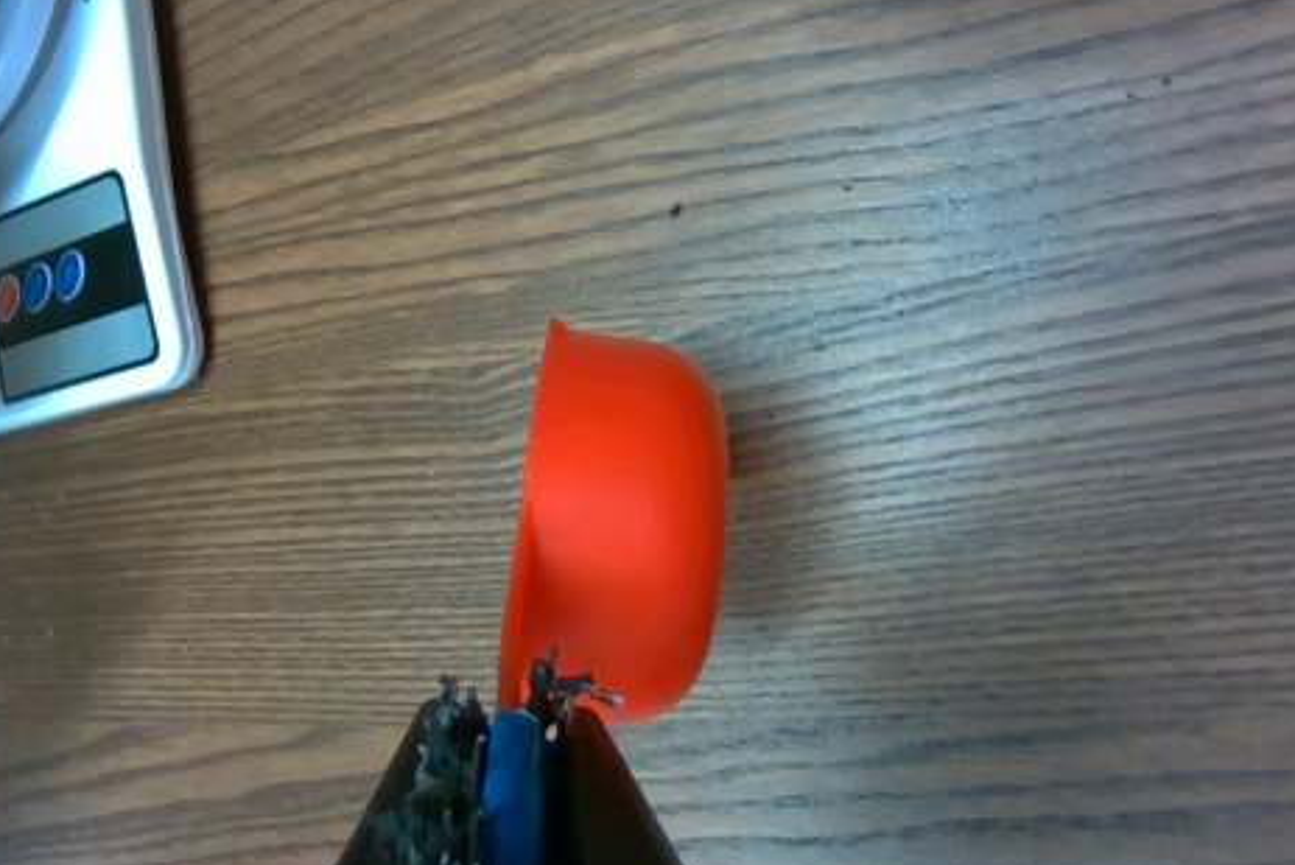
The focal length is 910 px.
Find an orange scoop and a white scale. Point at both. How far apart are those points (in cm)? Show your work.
Orange scoop: at (622, 494), depth ≈ 12.0 cm
White scale: at (1, 239), depth ≈ 27.5 cm
Offset in the image plane ≈ 18.6 cm
Depth offset = 27.5 - 12.0 = 15.5 cm
Straight-line distance = sqrt(offset in the image plane^2 + depth offset^2) = sqrt(18.6^2 + 15.5^2) = 24.2 cm
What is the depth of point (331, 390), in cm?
25.0
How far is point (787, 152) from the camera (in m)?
0.201
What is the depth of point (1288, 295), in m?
0.164
